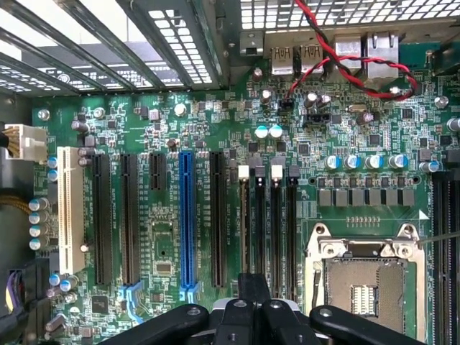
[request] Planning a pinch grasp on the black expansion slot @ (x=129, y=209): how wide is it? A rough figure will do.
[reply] 1 cm
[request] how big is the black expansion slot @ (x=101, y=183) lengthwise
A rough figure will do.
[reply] 9 cm
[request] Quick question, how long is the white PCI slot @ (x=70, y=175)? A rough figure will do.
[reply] 8 cm
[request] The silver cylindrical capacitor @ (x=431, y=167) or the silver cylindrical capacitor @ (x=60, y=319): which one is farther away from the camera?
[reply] the silver cylindrical capacitor @ (x=60, y=319)
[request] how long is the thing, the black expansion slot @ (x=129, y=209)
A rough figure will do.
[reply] 9 cm
